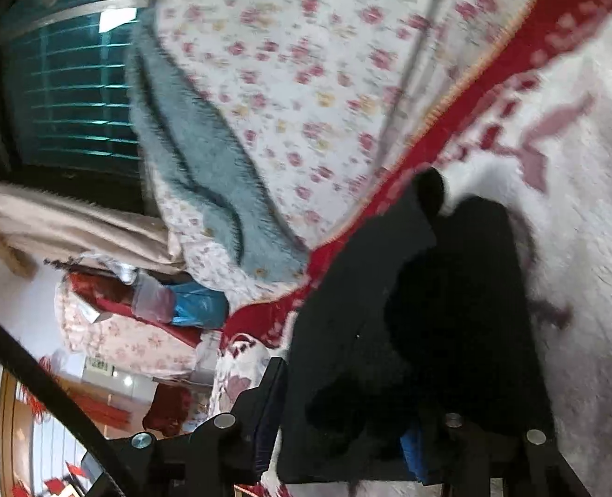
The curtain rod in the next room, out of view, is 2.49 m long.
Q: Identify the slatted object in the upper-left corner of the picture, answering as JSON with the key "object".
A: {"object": "window with horizontal slats"}
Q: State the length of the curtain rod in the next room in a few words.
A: 2.49 m
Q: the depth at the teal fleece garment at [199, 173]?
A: 59.6 centimetres.
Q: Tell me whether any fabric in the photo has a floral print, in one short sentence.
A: Yes, there is fabric with a floral print.
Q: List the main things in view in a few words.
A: Black cloth, floral bedding, fuzzy teal fabric, patterned blanket, slatted window, gripper
